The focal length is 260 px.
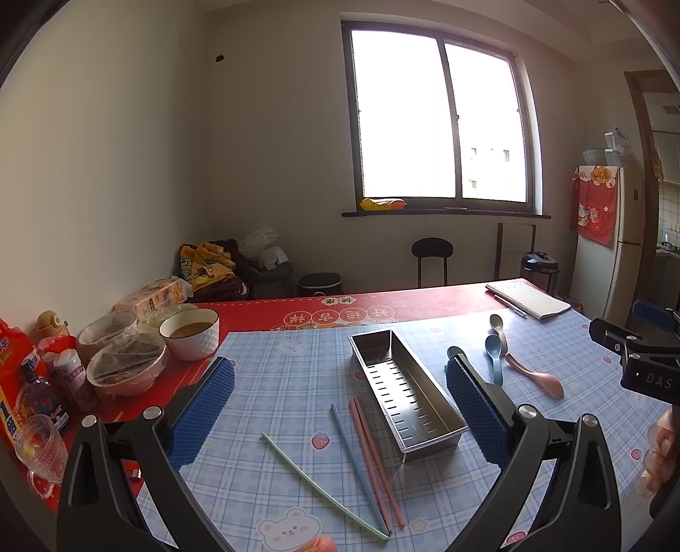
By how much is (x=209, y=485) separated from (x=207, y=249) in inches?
41.06

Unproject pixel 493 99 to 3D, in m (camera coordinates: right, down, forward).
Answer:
(1.160, -1.370, 1.334)

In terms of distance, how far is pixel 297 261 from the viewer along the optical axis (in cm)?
150.0

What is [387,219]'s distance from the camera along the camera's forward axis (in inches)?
57.15

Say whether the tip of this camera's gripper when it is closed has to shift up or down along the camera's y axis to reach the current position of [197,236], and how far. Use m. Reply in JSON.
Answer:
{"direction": "up", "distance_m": 0.274}

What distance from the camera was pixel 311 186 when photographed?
139.1cm

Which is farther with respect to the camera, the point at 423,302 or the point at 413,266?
the point at 413,266

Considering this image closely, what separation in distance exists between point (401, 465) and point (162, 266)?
1.06 m

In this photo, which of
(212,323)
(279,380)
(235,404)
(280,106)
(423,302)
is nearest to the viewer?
(235,404)

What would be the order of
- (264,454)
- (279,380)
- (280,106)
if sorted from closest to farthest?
(264,454) < (279,380) < (280,106)

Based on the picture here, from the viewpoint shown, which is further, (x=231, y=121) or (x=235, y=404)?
(x=231, y=121)

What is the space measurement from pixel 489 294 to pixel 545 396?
0.47 m

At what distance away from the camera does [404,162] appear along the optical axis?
4.890ft

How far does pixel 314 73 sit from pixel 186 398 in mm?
1702

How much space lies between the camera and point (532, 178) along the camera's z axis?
1487 mm

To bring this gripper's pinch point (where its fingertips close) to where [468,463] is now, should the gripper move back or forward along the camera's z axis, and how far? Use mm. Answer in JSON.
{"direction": "forward", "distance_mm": 110}

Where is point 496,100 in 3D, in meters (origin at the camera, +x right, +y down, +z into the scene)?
(1.190, -1.369, 1.337)

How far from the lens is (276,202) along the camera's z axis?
1.41 metres

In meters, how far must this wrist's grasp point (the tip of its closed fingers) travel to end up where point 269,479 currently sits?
0.25

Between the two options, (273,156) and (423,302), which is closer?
(423,302)

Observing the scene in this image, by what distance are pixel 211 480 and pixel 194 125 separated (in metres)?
1.55

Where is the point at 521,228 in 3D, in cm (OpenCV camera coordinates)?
(129.2, -38.1, 148.3)

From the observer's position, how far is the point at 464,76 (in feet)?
4.19

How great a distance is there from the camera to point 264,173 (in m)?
1.36

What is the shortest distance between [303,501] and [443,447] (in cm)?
18.6

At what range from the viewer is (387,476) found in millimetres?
247

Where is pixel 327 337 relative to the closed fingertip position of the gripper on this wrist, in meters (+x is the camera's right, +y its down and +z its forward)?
(-0.024, 0.089, 0.448)
